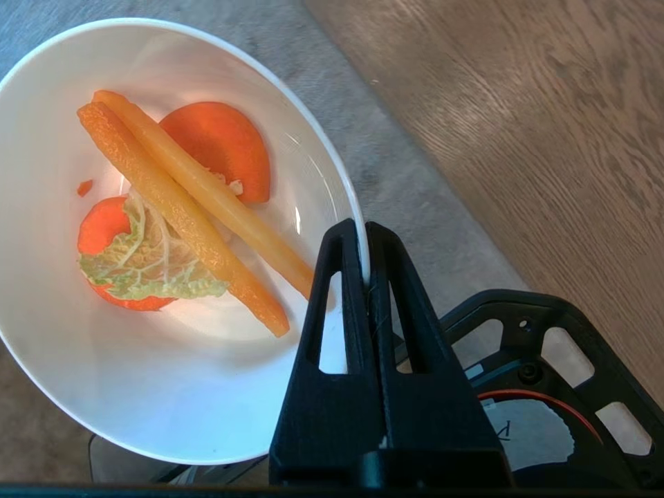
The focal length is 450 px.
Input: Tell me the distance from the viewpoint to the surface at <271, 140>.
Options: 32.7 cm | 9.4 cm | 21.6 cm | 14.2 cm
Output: 14.2 cm
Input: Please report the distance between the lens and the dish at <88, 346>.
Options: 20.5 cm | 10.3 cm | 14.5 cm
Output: 14.5 cm
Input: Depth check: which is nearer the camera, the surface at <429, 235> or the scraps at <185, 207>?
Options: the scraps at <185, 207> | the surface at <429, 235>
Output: the scraps at <185, 207>
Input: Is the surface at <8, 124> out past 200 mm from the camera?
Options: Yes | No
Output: No
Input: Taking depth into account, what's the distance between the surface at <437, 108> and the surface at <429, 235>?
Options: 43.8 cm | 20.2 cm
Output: 20.2 cm
